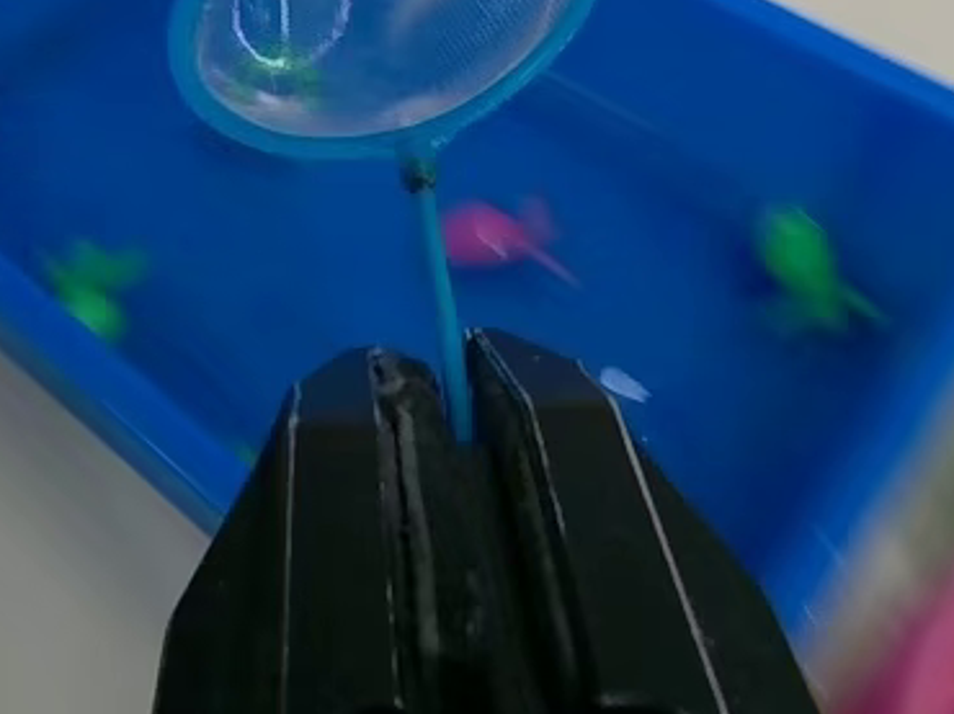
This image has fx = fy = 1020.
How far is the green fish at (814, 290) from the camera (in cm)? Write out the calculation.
Physical size ≈ 3.8 cm
Edges: (764, 217), (843, 332)
Apparent size = √((843 − 764)² + (332 − 217)²) = 140 px
Distance from the camera = focal length × physical size ÷ apparent size = 1020 × 3.8 ÷ 140 = 27.7 cm
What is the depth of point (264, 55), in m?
0.175
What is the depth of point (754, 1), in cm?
27.2
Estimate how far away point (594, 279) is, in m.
0.279
